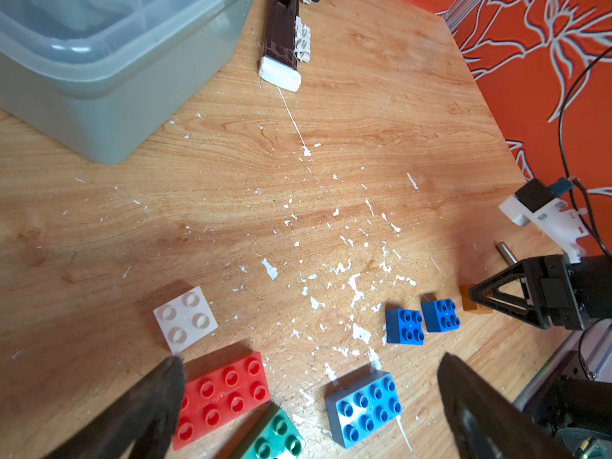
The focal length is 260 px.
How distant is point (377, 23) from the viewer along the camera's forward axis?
0.489 metres

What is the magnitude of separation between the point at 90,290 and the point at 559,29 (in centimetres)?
88.3

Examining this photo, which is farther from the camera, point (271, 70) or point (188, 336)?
point (271, 70)

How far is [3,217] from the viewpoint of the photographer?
0.560ft

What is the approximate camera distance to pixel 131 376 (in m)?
0.175

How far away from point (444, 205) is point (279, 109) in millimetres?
280

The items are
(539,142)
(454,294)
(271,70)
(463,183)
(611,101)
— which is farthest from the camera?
(539,142)

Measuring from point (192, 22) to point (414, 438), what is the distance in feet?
1.202

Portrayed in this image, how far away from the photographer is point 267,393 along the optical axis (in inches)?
7.54

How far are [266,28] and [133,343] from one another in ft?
1.163

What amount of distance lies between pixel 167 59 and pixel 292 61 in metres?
0.198

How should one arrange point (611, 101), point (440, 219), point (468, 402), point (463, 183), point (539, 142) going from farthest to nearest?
point (539, 142)
point (611, 101)
point (463, 183)
point (440, 219)
point (468, 402)

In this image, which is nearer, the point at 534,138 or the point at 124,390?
the point at 124,390

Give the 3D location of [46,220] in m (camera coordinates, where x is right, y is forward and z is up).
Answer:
(-0.180, 0.180, 0.006)

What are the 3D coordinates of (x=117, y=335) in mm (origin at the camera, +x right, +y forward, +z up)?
(-129, 178, -67)

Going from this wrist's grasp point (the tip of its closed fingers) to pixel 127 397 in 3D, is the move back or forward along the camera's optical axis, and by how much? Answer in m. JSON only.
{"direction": "back", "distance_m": 0.023}

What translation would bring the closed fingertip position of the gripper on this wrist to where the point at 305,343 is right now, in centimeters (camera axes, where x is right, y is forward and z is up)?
(-0.1, 13.8, -4.8)

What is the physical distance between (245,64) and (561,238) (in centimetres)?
40.0

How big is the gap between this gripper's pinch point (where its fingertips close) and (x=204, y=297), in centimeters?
14.0

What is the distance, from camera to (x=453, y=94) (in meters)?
0.539

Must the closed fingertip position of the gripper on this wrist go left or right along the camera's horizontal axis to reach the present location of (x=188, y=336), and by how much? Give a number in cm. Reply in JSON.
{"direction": "left", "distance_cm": 8.2}

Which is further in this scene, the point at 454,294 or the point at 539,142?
the point at 539,142

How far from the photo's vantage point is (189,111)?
0.254 metres

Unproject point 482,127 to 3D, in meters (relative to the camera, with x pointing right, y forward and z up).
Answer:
(0.386, 0.551, 0.208)

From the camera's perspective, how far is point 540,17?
54.7 centimetres

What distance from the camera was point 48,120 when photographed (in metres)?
0.164

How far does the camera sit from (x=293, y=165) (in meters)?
0.291
